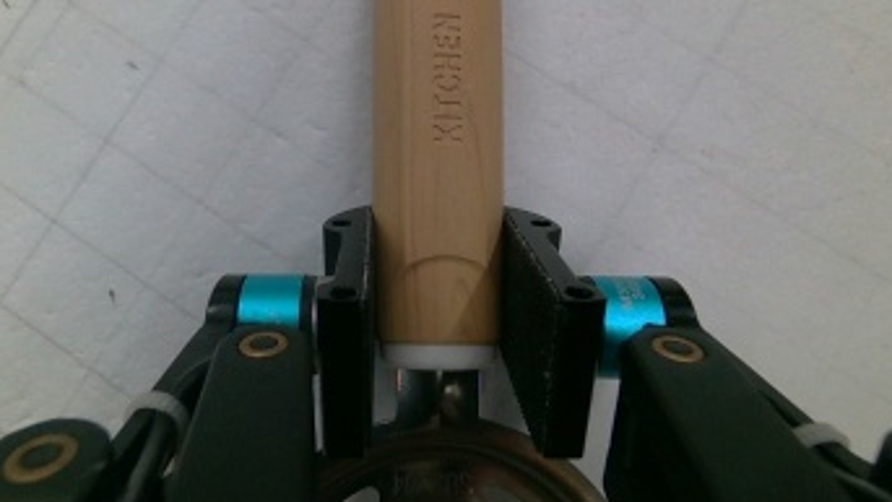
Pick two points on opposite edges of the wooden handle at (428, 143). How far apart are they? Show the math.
True span ≈ 2.0 cm
Endpoints: (375, 143), (500, 143)
Span in pixels = 500 − 375 = 125 px
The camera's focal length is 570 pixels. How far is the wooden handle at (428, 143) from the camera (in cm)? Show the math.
Depth = focal length × true span / span in pixels = 570 × 2.0 / 125 = 9.1 cm
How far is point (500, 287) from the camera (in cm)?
8.8
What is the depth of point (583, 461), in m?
0.09
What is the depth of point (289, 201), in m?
0.11
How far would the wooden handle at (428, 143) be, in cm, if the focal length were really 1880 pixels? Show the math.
Depth = focal length × true span / span in pixels = 1880 × 2.0 / 125 = 30.1 cm
